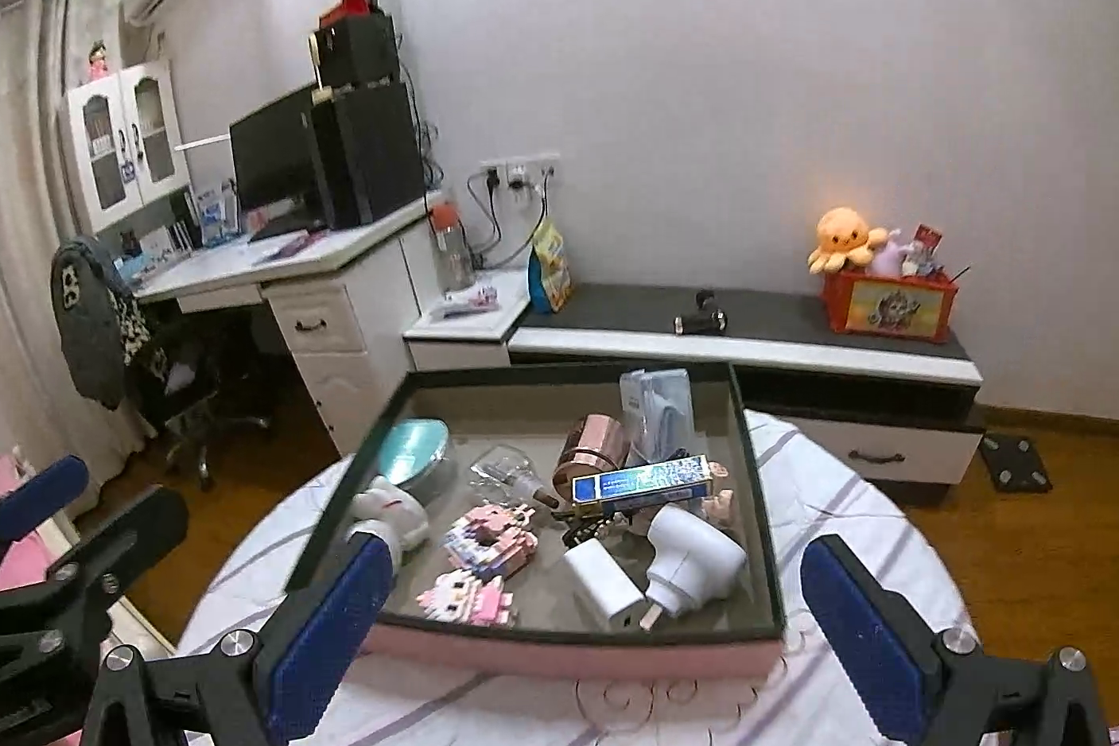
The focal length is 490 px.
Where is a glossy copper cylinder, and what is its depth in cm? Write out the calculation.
Location: (595, 445)
Endpoints: (553, 475), (623, 428)
Size in the image = √((623 − 553)² + (475 − 428)²) = 84 px
Physical size ≈ 6.1 cm
Depth = focal length × physical size / size in the image = 490 × 6.1 / 84 = 35.6 cm
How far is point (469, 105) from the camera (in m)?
1.201
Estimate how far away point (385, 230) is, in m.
1.126
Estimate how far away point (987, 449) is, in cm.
121.3
